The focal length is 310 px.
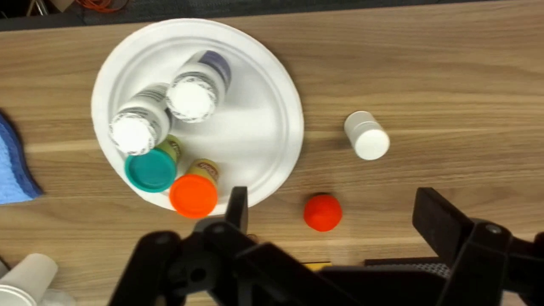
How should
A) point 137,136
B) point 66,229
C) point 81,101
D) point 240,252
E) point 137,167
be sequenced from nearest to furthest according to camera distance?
point 240,252 → point 137,136 → point 137,167 → point 81,101 → point 66,229

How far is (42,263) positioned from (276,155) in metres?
0.36

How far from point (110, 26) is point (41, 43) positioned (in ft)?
0.24

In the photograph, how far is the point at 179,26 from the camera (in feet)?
0.93

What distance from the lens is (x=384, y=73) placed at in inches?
12.63

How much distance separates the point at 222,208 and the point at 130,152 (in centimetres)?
14.2

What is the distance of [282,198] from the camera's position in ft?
1.29

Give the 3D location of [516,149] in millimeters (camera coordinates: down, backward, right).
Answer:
(-6, -360, 280)

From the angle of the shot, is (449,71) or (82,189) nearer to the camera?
(449,71)

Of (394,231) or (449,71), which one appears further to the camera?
(394,231)

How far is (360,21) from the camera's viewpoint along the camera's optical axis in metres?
0.30

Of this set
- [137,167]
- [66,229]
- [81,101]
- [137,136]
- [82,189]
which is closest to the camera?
[137,136]

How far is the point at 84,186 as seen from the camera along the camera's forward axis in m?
0.39

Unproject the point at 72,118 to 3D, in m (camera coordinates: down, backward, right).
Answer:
(-0.040, -0.344, -0.221)

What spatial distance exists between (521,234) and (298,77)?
1.217ft

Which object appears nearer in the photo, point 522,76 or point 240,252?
point 240,252

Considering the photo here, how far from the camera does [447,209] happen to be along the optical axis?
13.2 centimetres

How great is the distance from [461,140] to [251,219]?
268mm

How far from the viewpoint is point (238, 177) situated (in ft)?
1.23

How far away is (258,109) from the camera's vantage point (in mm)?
336

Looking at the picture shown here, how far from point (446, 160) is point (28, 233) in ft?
1.78

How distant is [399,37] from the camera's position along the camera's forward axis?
0.30 metres

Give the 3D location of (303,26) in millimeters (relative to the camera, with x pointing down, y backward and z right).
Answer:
(-124, -301, 29)
